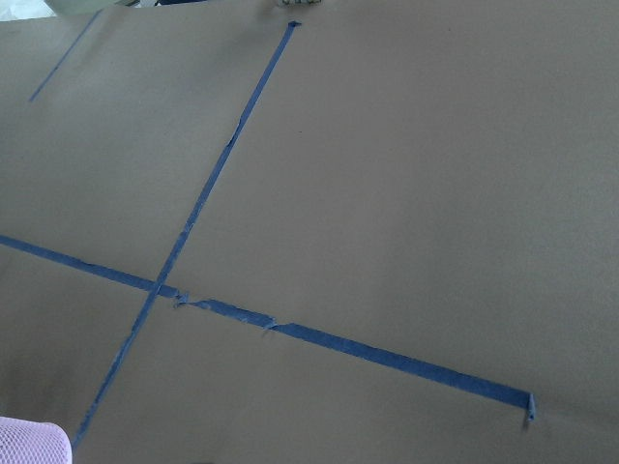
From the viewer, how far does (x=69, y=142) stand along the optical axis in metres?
0.574

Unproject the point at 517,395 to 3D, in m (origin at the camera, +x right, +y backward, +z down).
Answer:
(0.125, -0.269, 0.100)

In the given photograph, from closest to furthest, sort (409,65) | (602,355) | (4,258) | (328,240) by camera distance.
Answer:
(602,355) < (328,240) < (409,65) < (4,258)

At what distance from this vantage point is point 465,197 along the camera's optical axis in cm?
34.5

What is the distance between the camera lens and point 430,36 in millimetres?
443

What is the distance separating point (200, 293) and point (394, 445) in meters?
0.199

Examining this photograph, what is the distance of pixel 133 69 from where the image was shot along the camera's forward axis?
607 millimetres

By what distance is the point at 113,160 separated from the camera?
52.2 centimetres

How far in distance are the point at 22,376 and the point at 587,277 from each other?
471mm

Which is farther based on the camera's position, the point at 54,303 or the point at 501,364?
the point at 54,303

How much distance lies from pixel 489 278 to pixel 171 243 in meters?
0.283

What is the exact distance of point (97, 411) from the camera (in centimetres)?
36.4

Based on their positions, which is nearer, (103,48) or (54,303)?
(54,303)

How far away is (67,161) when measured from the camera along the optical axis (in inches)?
21.78

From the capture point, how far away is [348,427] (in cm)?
29.2

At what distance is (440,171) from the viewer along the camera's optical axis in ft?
1.194

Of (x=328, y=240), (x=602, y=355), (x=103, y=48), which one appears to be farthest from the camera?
(x=103, y=48)

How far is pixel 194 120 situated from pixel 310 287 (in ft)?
0.869

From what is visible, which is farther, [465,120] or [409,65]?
[409,65]

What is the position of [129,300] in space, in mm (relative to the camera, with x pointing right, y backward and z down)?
(-167, -410, 64)

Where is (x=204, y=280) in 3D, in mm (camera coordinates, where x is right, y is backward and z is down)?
(-93, -391, 44)

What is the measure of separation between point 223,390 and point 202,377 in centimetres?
2.2

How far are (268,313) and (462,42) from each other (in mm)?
311
